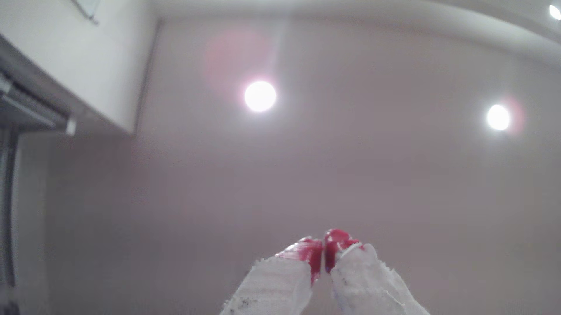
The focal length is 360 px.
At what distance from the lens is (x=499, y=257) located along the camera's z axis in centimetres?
81.4

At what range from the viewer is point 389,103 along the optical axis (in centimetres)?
87.6

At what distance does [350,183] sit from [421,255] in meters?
0.258

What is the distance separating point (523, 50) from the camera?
0.873 metres

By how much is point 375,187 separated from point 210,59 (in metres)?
0.532

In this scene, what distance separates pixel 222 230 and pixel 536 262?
920mm

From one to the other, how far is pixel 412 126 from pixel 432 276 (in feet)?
1.272

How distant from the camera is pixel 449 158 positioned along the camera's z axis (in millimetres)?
856

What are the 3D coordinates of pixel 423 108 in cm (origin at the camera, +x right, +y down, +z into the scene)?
(33.2, -14.8, 87.5)

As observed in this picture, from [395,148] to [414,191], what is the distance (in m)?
0.118

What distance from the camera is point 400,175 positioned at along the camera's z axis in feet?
2.784

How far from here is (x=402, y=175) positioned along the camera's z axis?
0.849 meters

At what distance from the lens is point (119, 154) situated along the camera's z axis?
861 mm

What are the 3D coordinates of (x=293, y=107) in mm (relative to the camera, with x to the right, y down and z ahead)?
(-2, -141, 875)

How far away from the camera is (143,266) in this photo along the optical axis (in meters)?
0.822

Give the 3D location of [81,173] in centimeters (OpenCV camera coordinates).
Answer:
(-60.3, 2.6, 85.6)

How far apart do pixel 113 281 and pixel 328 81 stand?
2.578ft

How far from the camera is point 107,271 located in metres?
0.818
